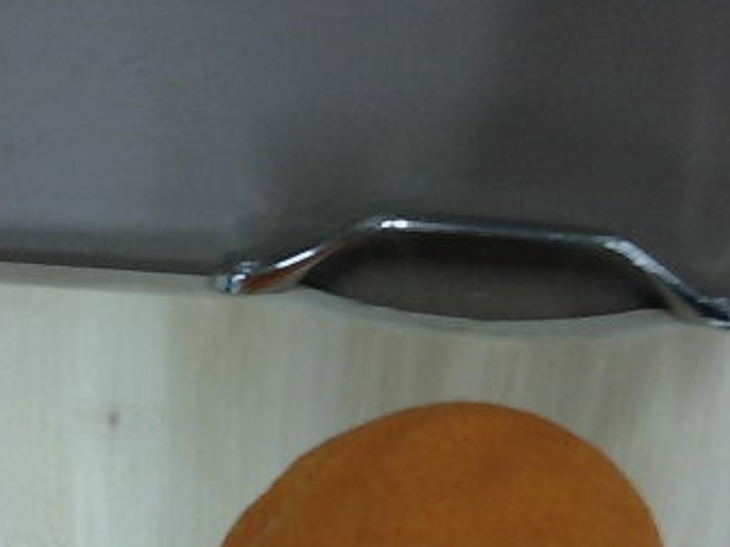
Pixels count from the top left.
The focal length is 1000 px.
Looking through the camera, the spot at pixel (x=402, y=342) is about 22cm away.
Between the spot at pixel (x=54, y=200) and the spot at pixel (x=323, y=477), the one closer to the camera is the spot at pixel (x=323, y=477).
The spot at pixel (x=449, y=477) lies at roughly 14cm from the camera.
